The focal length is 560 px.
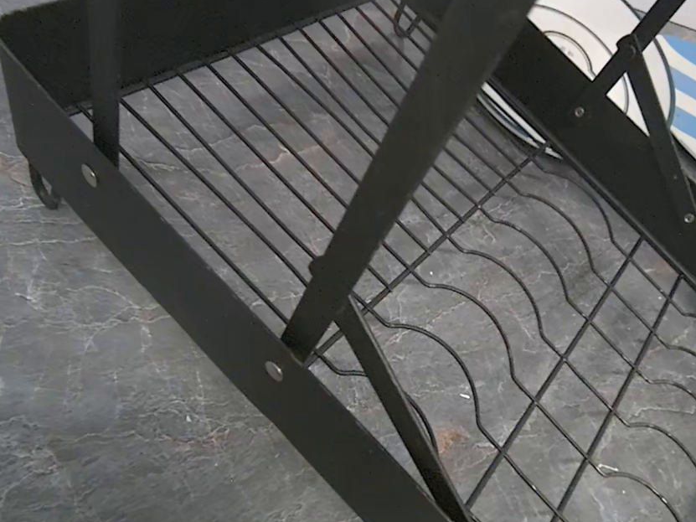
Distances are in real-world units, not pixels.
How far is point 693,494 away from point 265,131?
1.002 ft

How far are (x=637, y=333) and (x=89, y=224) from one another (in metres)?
0.31

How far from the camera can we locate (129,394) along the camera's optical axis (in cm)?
23.5

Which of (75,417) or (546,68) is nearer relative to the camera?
(75,417)

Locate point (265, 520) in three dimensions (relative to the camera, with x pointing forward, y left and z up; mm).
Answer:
(222, 32, -99)

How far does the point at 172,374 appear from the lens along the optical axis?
24.4 centimetres

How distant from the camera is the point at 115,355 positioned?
24.2cm

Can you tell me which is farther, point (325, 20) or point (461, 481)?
point (325, 20)

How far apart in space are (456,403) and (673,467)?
5.46 inches

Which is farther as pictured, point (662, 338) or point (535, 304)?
point (662, 338)

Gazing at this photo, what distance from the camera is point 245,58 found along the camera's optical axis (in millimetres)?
354

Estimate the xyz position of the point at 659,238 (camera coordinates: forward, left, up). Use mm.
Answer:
(370, -216, 14)

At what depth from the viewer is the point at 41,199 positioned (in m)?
0.27

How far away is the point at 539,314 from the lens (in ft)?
1.03

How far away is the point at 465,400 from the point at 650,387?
5.15 inches

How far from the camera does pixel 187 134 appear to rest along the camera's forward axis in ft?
1.02

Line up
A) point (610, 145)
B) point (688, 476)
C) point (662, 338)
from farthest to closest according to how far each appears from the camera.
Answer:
point (610, 145) > point (662, 338) > point (688, 476)

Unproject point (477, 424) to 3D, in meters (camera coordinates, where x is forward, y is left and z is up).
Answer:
(0.265, -0.065, -0.076)

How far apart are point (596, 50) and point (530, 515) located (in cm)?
40.4

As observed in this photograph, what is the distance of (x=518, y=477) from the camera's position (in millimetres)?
258

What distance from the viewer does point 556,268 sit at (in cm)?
33.7

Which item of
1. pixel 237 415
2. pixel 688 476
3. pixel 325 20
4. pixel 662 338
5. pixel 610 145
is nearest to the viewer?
pixel 237 415

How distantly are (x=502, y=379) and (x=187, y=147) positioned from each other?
0.20 metres
